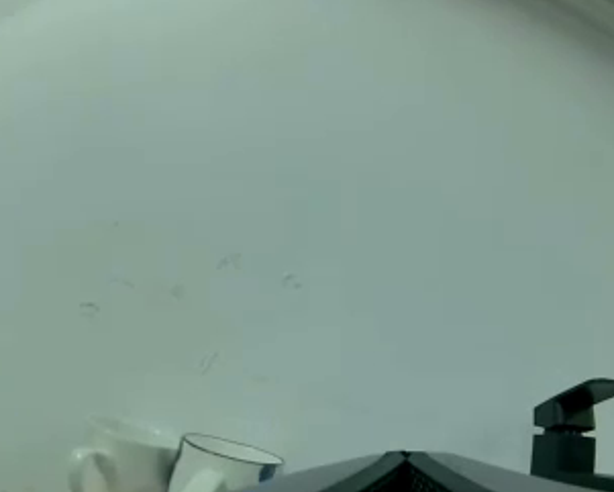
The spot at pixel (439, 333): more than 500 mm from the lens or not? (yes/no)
no

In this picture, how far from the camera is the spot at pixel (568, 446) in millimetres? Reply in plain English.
145 mm, roughly.

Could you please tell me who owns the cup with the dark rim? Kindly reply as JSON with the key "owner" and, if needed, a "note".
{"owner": null, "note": "I can't tell who owns the cup from the photo."}

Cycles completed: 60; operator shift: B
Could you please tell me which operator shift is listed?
Shift B.

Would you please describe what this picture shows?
The picture shows a mostly plain, pale grey-green surface with a few faint marks, two white cups at the lower left, and dark objects along the bottom and at the lower right.

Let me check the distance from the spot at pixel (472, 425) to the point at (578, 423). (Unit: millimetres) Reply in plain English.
Approximately 98 mm.

